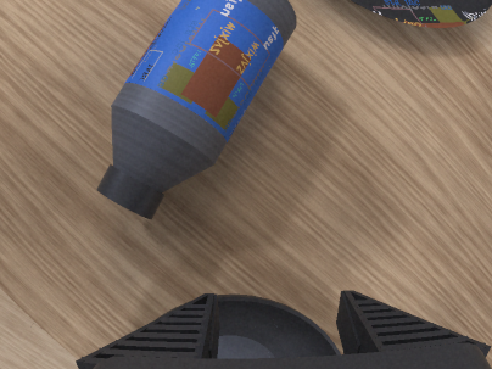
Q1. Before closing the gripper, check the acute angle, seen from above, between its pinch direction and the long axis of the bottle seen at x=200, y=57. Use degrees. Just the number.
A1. 60

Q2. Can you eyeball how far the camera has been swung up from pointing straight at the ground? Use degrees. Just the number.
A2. 7

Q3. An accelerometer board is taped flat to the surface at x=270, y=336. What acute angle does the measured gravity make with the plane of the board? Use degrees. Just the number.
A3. 62

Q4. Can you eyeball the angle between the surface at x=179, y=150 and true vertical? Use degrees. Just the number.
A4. 45

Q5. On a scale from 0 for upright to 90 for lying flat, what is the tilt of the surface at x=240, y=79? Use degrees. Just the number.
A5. 43

